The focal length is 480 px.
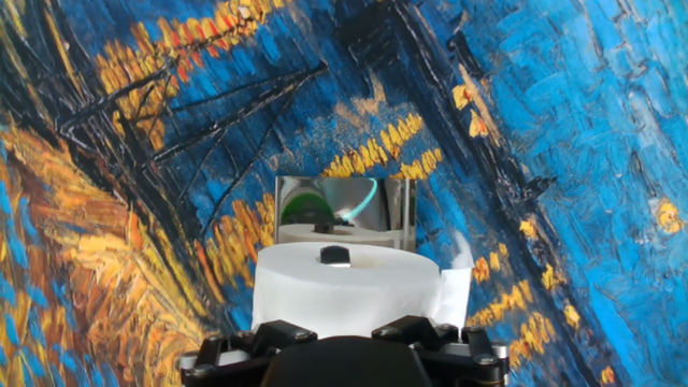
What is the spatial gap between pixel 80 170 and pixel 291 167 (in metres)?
0.152

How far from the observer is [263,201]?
14.03 inches

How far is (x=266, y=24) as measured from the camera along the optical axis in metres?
0.344

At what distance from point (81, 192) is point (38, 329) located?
10.9cm

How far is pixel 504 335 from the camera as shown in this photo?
0.369 metres

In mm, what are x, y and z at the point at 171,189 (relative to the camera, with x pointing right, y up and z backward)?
(-129, 8, -354)

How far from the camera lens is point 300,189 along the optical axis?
1.158 feet

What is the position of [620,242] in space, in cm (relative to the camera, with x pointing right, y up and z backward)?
(20.4, -3.1, -36.4)

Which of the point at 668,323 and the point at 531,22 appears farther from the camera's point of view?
the point at 668,323

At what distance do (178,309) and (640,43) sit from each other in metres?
0.388

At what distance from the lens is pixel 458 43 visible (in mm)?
348

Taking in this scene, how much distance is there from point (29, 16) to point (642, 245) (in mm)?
473

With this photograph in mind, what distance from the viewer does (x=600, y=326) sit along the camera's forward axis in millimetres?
370

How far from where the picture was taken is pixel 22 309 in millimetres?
360

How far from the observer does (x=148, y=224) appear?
0.356 m

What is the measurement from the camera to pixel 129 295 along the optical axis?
36.0 centimetres

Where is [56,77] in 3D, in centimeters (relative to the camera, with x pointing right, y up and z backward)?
(-20.7, 8.7, -34.4)

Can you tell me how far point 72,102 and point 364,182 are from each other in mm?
216

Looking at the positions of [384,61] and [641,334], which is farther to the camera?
[641,334]
